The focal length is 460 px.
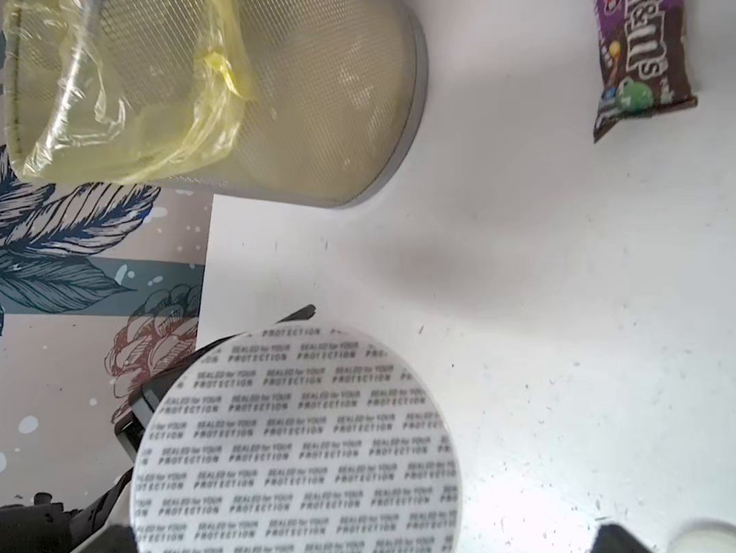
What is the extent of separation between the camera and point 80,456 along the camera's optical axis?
0.707m

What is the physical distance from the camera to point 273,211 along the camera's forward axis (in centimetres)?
60.2

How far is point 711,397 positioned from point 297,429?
0.272 m

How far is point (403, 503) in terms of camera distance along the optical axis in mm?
115

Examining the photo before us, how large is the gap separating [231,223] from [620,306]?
0.527 meters

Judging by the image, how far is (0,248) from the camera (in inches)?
23.69

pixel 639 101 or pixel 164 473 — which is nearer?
pixel 164 473

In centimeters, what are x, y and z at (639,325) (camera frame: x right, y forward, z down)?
(17.6, 30.0, 3.0)

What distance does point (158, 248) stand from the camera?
0.744 m

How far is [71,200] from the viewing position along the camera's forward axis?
0.649 metres

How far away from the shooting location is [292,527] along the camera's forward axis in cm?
11.4

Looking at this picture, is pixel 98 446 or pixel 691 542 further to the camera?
pixel 98 446

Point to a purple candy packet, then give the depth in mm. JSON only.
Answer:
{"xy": [641, 21], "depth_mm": 288}

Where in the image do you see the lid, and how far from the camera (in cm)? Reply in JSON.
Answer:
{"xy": [296, 495], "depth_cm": 11.5}

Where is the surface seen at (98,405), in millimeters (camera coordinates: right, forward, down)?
(-425, 715, 189)

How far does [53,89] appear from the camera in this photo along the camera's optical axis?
1.333 ft

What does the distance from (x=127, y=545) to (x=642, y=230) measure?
0.321 m

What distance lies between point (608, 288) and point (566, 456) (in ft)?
0.377

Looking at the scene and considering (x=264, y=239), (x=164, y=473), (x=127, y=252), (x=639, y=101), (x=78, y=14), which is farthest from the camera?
(x=127, y=252)
